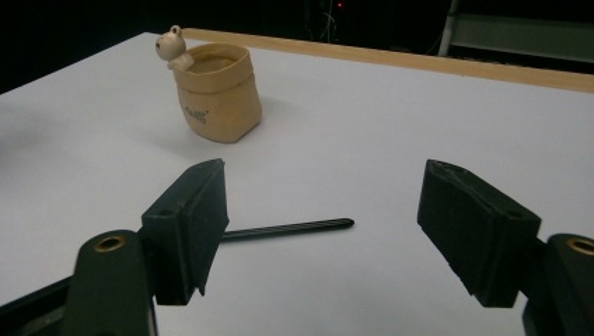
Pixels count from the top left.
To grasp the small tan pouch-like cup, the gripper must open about 76 mm.
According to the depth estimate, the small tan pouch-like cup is 277 mm from the camera.
